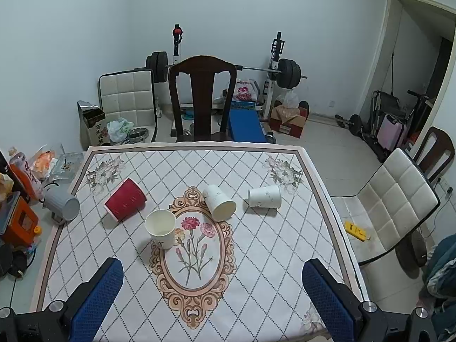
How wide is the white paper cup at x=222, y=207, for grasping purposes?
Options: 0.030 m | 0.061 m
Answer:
0.061 m
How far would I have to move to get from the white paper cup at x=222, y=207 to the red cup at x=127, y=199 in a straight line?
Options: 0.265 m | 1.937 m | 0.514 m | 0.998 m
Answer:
0.265 m
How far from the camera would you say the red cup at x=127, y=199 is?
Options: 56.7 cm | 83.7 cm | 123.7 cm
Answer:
56.7 cm
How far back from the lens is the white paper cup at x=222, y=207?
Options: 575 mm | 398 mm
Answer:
575 mm
